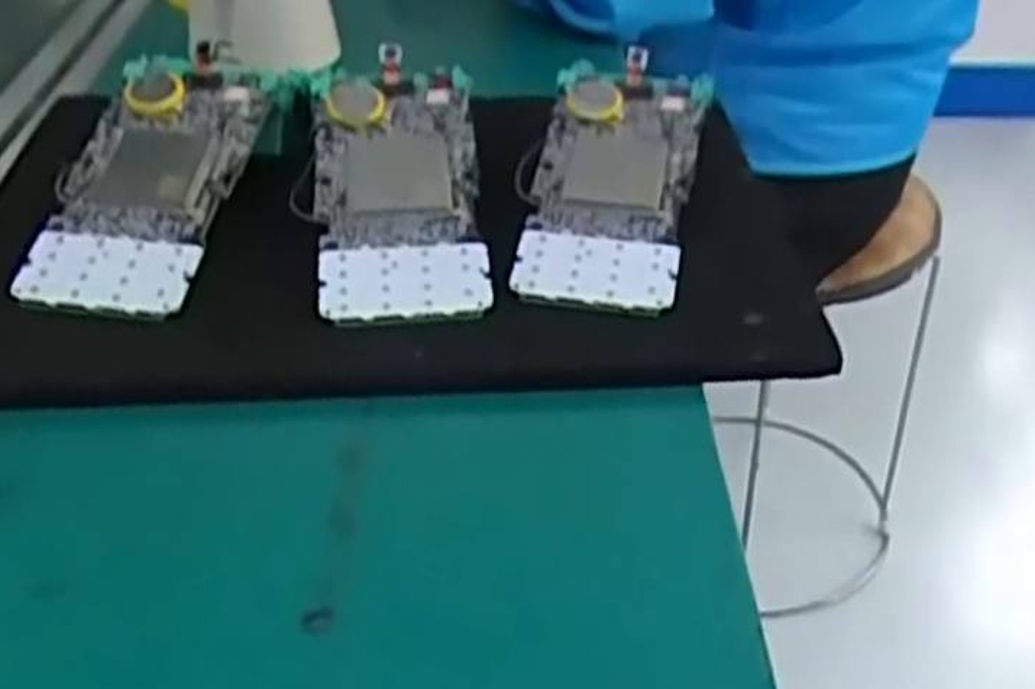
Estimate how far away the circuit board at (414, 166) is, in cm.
45.7
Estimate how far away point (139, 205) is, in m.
0.450
